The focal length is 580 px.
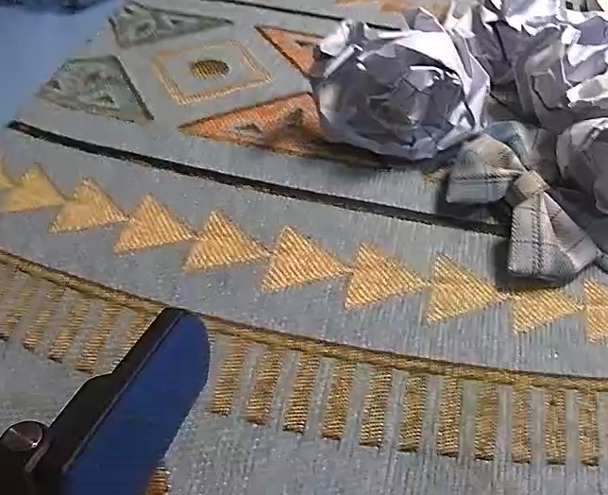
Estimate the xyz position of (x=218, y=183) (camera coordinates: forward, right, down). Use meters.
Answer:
(0.216, -0.032, -0.023)

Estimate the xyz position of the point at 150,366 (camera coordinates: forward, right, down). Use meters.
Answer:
(0.098, -0.027, 0.021)

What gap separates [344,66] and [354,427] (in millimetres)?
125

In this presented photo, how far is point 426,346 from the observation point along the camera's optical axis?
0.575ft

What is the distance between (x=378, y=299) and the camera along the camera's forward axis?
0.609 feet

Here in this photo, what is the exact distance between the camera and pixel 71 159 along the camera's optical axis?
22.1 cm

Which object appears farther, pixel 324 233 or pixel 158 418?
pixel 324 233

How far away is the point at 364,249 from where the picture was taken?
0.653 ft

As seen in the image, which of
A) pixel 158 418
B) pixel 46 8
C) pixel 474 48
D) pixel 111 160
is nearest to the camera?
pixel 158 418

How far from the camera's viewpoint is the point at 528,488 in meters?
0.14

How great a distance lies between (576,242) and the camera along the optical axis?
0.620 feet

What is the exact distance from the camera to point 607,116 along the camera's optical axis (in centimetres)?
18.3

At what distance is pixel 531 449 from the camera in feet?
0.50

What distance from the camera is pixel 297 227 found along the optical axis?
0.20m

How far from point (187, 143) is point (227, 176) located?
0.03 meters

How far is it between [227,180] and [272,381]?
83mm

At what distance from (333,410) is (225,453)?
33mm

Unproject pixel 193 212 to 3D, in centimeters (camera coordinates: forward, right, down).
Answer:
(20.7, -4.0, -1.2)

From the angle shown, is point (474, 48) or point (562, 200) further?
point (474, 48)

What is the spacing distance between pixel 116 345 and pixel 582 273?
0.527 feet

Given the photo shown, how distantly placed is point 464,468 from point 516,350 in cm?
4.4

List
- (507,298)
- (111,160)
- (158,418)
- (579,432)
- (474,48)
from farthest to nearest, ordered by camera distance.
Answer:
(474,48), (111,160), (507,298), (579,432), (158,418)

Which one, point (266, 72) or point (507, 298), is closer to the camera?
point (507, 298)
